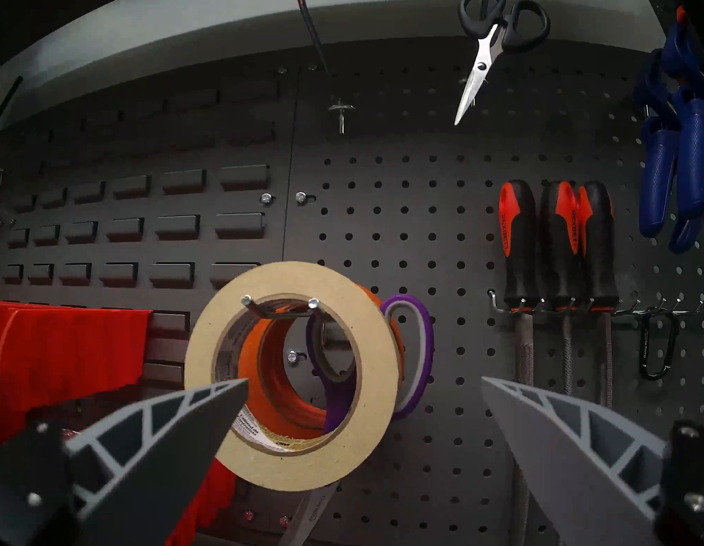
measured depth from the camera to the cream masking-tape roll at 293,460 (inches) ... 6.2
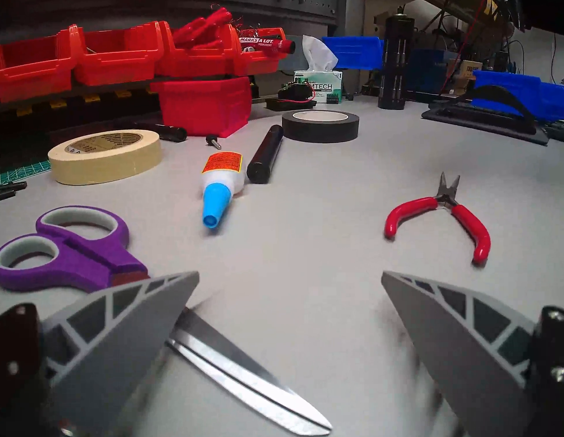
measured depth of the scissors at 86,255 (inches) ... 5.7
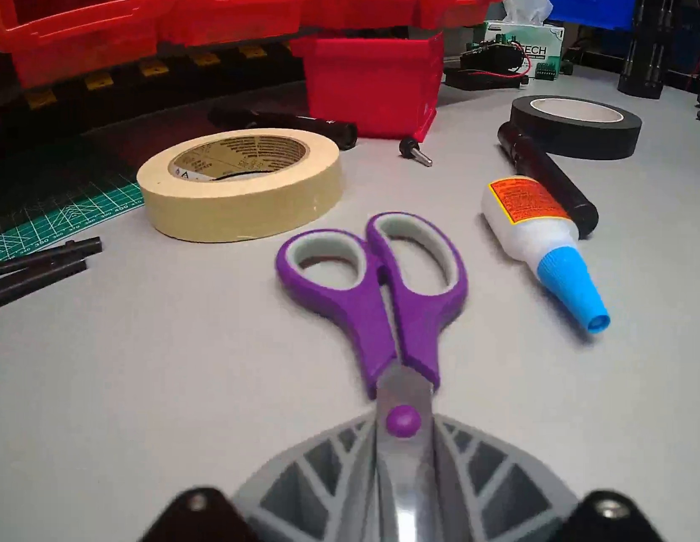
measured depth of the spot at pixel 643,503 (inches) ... 3.4
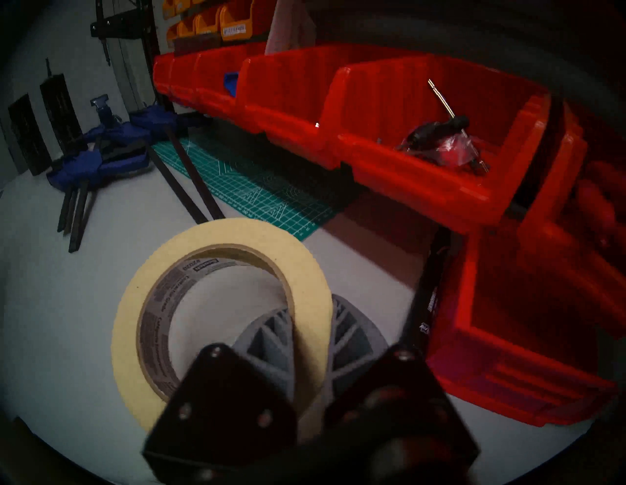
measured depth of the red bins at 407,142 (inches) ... 6.3
